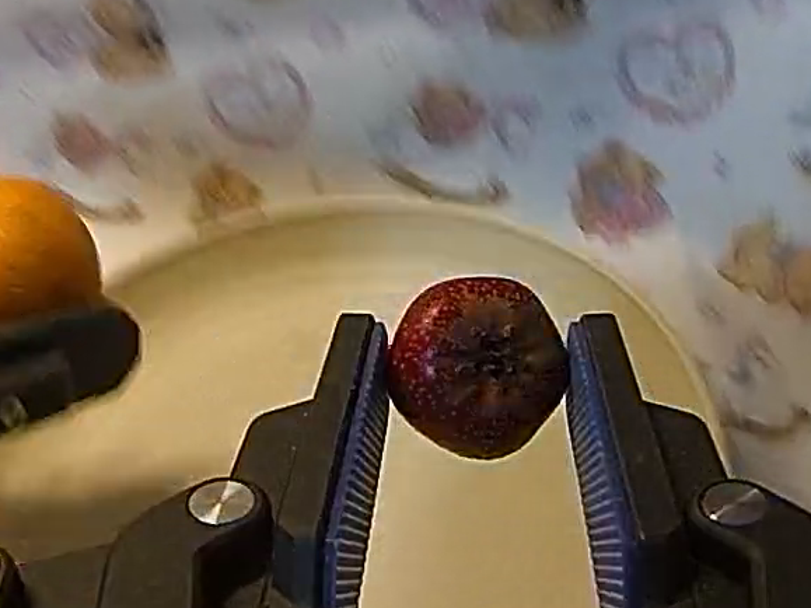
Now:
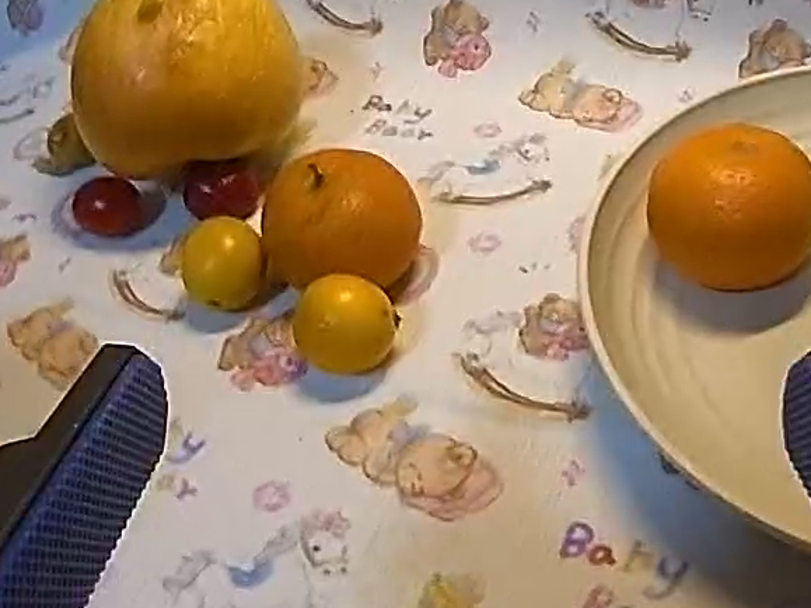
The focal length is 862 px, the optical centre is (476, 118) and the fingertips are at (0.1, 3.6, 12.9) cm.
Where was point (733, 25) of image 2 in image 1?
[172, 177]
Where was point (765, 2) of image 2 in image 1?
[195, 147]
